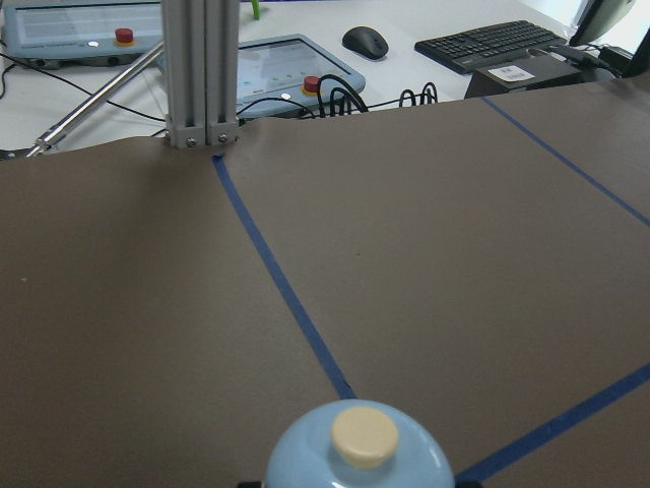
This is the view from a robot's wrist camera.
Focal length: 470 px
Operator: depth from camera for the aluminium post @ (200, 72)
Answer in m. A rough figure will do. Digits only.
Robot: 0.39
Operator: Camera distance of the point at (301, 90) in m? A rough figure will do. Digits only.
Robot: 0.70
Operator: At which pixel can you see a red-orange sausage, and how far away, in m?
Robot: not visible
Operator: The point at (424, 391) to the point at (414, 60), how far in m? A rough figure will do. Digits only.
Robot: 0.74
